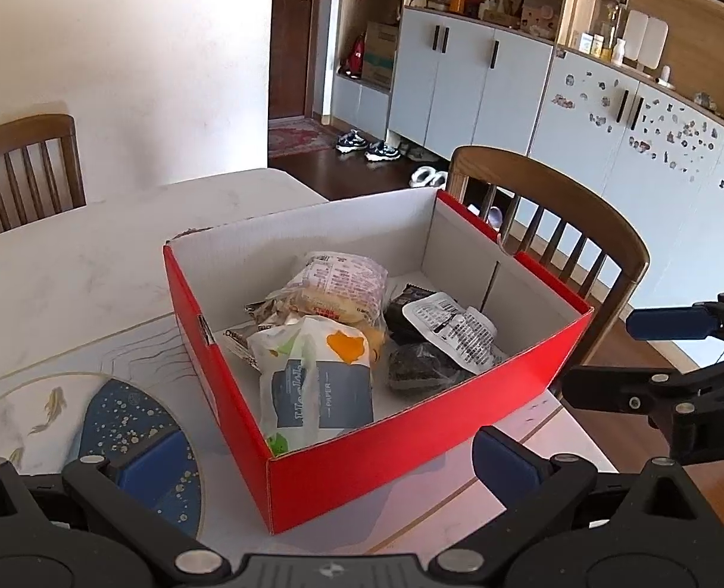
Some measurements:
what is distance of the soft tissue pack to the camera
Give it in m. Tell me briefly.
Estimated at 0.29 m.
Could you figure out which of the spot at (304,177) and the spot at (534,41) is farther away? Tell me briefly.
It would be the spot at (304,177).
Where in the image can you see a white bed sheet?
There isn't a white bed sheet in this view.
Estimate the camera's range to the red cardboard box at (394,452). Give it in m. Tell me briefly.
Approximately 0.27 m.
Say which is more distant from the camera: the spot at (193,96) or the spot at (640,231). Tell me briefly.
I'd go with the spot at (640,231).
